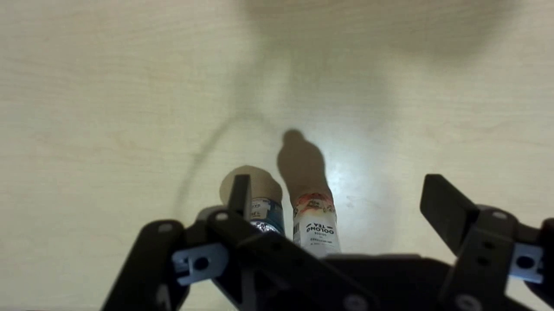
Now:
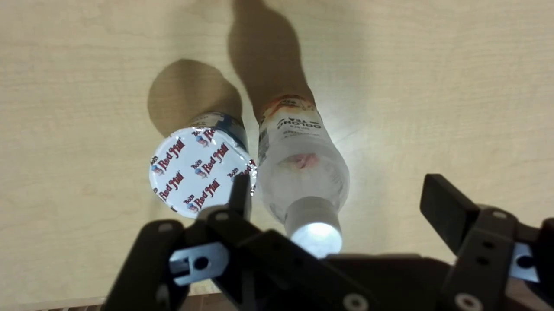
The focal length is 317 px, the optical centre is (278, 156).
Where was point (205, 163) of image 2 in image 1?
hidden
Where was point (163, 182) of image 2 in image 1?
hidden
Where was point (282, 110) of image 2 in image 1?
[310, 212]
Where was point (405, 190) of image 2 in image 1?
hidden
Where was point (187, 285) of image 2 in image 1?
on the gripper
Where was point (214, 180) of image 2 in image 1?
hidden
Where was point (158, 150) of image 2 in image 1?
hidden
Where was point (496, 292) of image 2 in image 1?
on the gripper
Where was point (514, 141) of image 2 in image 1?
hidden
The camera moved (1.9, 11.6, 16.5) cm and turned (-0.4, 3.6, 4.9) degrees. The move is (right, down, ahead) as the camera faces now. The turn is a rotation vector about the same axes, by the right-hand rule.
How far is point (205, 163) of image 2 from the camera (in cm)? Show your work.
Same point in image 1: hidden, so can't triangulate
Depth ≈ 28.4 cm
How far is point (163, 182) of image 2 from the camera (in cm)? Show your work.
Same point in image 1: hidden, so can't triangulate
Depth ≈ 29.0 cm
